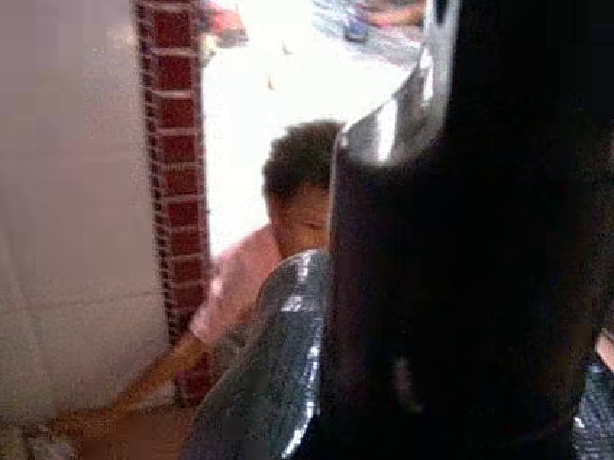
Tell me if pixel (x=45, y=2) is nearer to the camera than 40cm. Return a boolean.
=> false
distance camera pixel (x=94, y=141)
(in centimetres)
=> 70.5cm
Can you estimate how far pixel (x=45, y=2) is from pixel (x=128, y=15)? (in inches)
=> 3.0in
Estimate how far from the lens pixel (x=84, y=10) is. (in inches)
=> 24.7in
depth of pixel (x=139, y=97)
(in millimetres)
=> 693mm
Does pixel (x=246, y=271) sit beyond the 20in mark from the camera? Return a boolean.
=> true
